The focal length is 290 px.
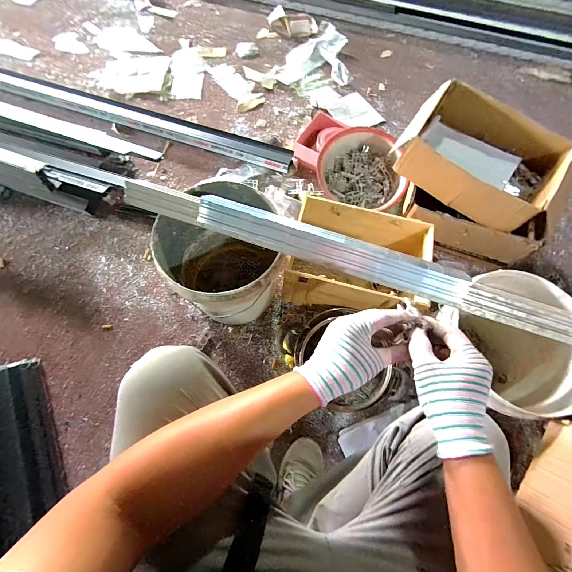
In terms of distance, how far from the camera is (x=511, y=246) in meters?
0.857

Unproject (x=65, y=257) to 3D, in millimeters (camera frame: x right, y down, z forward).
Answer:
(-739, -94, 993)

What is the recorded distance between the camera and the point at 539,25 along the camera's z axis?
171.1 cm

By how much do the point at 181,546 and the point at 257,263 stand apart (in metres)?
0.763

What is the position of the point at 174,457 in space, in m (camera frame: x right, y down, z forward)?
(-0.110, 0.169, 0.289)

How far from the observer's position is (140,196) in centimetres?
65.7

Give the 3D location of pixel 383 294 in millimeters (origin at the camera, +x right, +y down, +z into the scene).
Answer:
(245, 22, 727)

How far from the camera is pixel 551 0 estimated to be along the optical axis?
165.5cm

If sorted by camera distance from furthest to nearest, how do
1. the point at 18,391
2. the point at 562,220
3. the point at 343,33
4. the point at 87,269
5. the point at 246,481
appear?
the point at 343,33, the point at 562,220, the point at 87,269, the point at 18,391, the point at 246,481

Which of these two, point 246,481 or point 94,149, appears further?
point 94,149

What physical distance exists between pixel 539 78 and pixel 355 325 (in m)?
1.896

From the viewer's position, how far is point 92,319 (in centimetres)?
91.6

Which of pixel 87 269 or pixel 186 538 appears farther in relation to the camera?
pixel 87 269

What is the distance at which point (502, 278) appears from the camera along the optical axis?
65.6 cm

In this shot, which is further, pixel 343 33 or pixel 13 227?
pixel 343 33

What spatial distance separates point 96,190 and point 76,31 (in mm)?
1138

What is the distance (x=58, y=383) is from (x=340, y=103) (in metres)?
1.479

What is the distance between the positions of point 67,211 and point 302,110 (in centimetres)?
102.0

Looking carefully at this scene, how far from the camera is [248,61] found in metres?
1.437

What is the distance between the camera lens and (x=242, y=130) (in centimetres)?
125.5

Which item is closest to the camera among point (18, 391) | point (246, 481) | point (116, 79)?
point (246, 481)

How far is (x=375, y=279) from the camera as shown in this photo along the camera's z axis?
1.998ft

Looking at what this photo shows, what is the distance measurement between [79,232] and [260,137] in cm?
78.7
